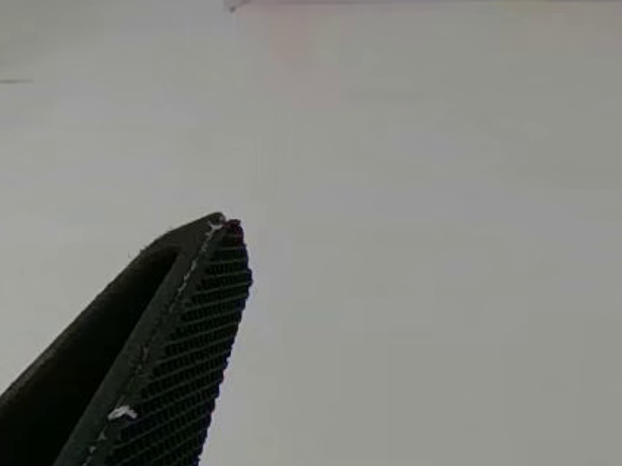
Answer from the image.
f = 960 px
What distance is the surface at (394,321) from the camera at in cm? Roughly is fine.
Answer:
33
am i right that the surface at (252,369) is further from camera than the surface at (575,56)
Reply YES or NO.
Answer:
NO.
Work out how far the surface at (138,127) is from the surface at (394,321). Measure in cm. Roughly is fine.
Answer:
19
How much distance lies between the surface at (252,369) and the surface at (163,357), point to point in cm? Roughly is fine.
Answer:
22
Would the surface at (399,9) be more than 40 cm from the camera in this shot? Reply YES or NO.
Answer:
YES.
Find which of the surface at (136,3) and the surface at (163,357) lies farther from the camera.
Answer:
surface at (136,3)
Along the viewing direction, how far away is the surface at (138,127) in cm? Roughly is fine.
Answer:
46
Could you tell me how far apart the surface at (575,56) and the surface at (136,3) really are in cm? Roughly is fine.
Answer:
26
